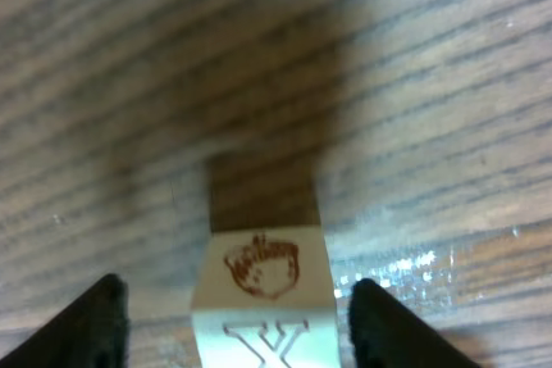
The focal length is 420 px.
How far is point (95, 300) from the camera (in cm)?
7.7
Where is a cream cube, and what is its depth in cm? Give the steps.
Location: (265, 319)
Opposite edges: (193, 310), (335, 301)
Size in the image = √((335 − 193)² + (310 − 301)²) = 142 px
Physical size ≈ 2.9 cm
Depth = focal length × physical size / size in the image = 420 × 2.9 / 142 = 8.6 cm
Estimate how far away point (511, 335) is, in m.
0.12
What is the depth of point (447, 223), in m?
0.11
